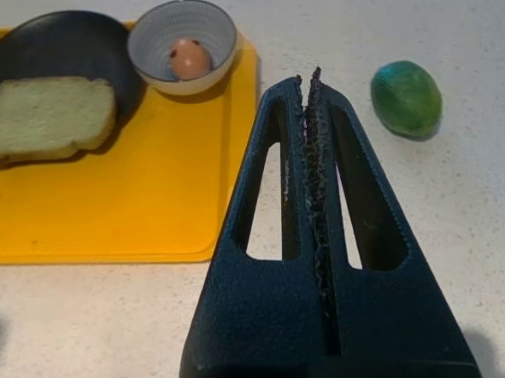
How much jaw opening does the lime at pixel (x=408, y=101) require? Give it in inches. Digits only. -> 2.7
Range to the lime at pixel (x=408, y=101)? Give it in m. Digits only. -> 0.534
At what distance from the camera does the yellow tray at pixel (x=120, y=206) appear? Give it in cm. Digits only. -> 55.5
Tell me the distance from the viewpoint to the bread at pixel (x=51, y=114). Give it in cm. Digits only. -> 58.2
